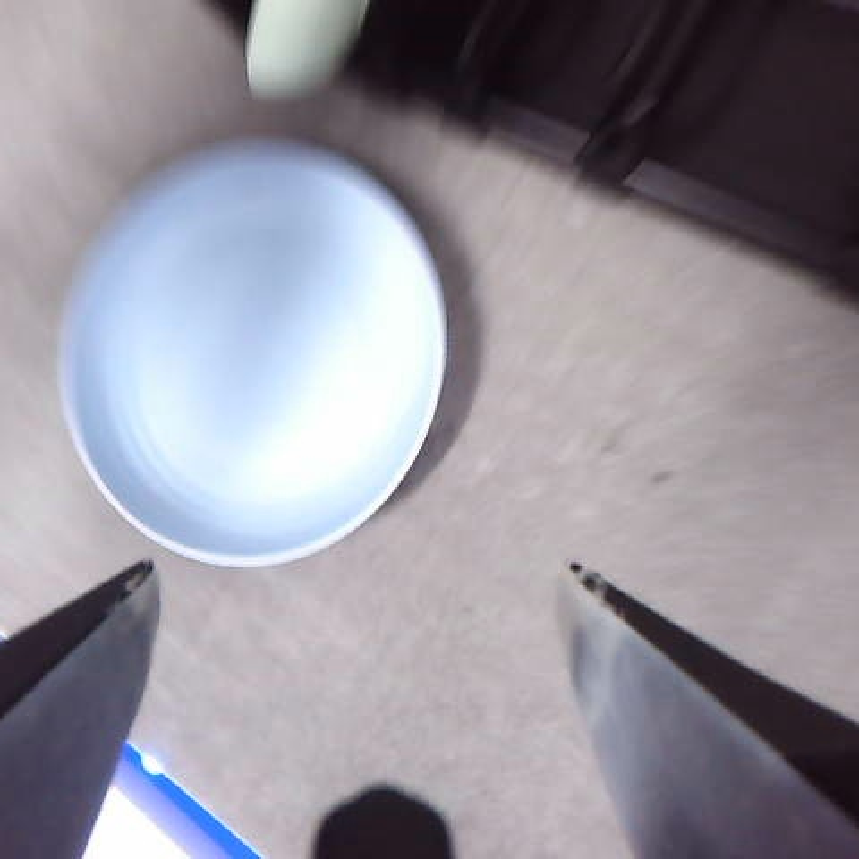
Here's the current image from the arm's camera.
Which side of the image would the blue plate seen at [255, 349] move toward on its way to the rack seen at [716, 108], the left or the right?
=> Right.
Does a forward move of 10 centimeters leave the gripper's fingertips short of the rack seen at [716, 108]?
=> Yes.
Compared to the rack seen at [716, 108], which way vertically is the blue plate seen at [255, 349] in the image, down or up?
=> Down.
